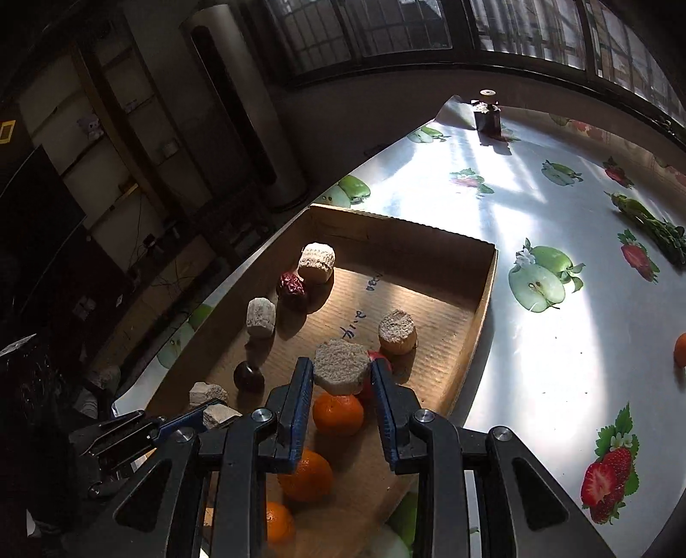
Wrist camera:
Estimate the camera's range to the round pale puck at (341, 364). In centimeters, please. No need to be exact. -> 12 cm.
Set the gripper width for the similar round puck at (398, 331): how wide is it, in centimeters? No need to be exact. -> 3 cm.
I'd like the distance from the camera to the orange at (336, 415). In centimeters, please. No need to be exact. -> 15 cm.
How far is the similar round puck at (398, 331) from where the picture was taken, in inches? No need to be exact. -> 7 in.
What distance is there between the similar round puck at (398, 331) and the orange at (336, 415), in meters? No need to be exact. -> 0.07 m.
